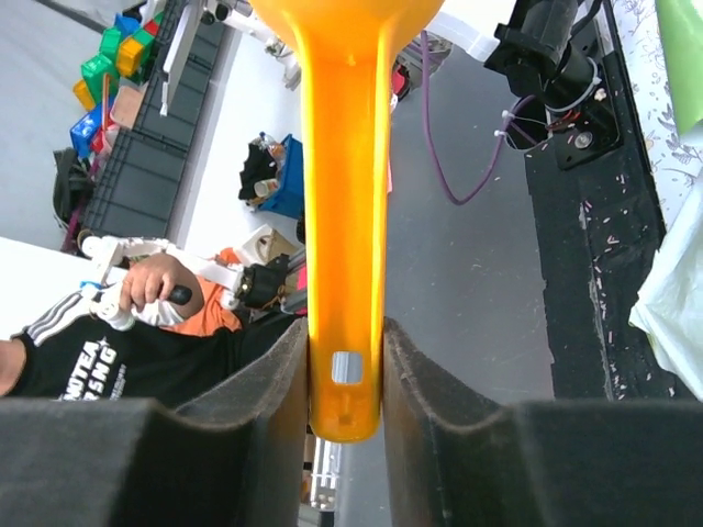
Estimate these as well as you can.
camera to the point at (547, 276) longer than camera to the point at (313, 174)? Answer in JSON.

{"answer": true}

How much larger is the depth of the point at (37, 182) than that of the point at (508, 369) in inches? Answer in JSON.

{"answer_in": 65}

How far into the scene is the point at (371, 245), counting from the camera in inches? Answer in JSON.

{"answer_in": 5}

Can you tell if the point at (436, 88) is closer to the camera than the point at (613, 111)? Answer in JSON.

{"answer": false}

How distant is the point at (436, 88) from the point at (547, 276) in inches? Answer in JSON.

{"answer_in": 18}

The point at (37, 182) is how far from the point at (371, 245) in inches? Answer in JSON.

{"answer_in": 102}

